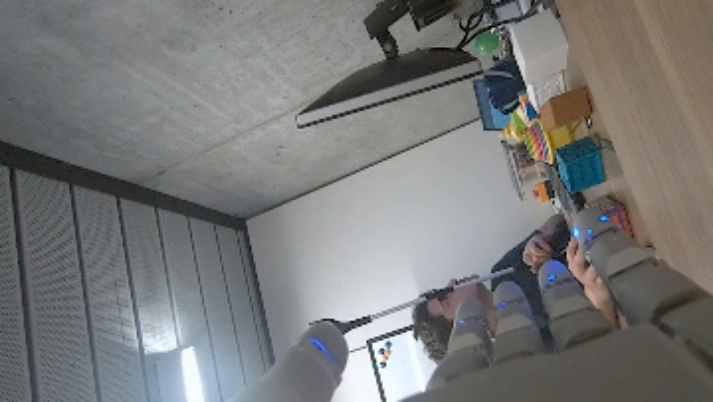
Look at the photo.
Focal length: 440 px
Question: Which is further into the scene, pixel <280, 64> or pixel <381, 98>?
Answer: pixel <280, 64>

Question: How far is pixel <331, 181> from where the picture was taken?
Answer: 2.68 meters

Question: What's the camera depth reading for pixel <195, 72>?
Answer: 1.54 meters

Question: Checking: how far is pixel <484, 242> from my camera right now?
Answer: 2.33 meters

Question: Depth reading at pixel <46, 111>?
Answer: 1.56 meters

